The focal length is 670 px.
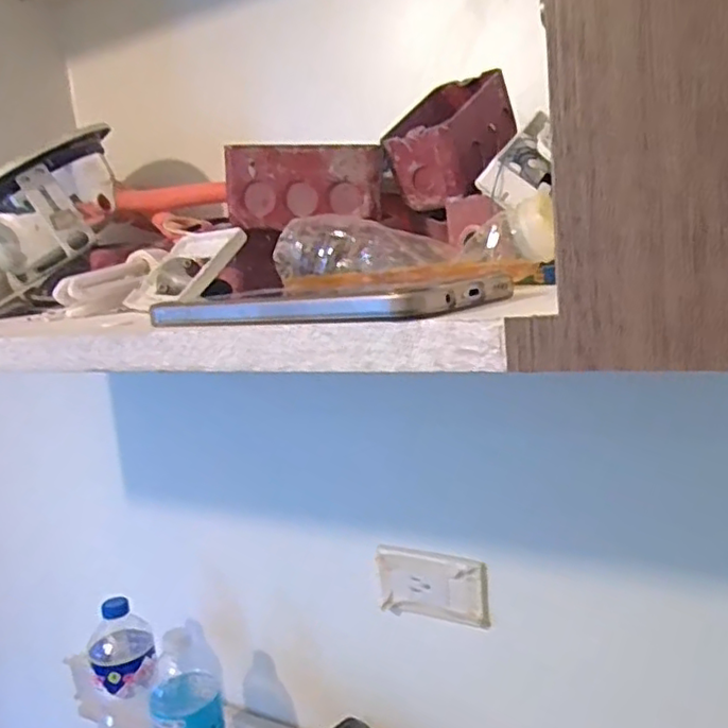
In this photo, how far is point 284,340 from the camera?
0.272 m

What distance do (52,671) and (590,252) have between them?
1.748 m

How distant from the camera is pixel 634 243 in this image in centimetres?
19.7

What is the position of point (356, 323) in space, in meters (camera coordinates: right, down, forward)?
(-0.003, -0.015, 0.254)

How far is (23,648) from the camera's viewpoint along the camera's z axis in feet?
4.981

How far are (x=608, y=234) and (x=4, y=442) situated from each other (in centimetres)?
138.8

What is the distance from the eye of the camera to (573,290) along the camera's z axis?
0.208 meters

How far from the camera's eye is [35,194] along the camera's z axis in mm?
586

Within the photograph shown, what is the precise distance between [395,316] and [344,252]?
0.488 ft

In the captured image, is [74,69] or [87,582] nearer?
[74,69]

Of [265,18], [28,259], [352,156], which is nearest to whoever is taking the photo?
[352,156]

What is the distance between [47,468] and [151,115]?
88.2cm

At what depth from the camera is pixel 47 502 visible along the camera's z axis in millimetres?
1466

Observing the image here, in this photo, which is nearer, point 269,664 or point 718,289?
point 718,289

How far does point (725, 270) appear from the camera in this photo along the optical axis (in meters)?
0.187

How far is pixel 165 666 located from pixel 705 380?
27.67 inches

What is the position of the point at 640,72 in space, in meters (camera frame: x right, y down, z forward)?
(0.077, -0.082, 0.189)

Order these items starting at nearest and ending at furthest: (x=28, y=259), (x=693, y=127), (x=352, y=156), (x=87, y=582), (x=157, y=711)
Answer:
(x=693, y=127)
(x=352, y=156)
(x=28, y=259)
(x=157, y=711)
(x=87, y=582)

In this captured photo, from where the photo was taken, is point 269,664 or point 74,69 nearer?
point 74,69

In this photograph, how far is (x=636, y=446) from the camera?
0.858 m

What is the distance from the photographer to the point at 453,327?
235 millimetres

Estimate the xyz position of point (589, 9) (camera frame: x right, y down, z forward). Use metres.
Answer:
(0.065, -0.102, 0.193)

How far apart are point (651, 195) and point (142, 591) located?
159.2 cm
